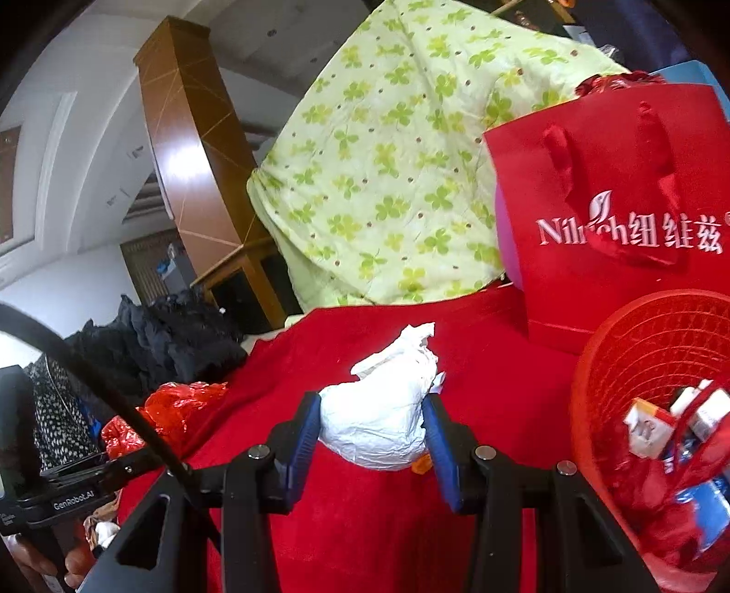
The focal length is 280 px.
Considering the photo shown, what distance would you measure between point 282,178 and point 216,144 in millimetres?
417

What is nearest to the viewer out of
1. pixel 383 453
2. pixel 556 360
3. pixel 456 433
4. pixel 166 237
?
pixel 456 433

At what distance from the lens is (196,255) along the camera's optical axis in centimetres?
121.8

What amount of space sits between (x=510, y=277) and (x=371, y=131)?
779mm

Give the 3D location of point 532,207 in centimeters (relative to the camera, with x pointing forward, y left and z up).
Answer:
(31.7, -22.1, 12.4)

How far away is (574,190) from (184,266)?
4647 millimetres

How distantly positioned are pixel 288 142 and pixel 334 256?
61.9 centimetres

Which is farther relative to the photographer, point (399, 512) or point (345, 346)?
point (345, 346)

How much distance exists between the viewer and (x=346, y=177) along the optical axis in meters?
1.08

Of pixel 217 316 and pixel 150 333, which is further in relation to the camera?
pixel 217 316

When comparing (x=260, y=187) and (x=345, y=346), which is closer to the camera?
(x=345, y=346)

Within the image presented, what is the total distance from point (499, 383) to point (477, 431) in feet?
0.30

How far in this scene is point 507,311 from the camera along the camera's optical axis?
0.56 m

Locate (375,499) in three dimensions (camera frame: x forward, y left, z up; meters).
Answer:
(0.261, -0.012, -0.229)

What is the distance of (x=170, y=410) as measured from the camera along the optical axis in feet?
0.58

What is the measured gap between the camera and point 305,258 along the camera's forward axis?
4.025ft

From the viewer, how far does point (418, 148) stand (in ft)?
3.15

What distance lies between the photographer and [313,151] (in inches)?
43.53

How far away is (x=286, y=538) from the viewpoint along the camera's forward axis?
236 millimetres

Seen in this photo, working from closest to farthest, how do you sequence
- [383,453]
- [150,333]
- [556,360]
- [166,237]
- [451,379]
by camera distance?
[383,453], [556,360], [451,379], [150,333], [166,237]

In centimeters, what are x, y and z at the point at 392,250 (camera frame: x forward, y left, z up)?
(104.6, -10.1, 17.1)

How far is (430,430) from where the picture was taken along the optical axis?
0.325 ft

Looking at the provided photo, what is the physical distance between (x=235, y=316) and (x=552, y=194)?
4.319ft
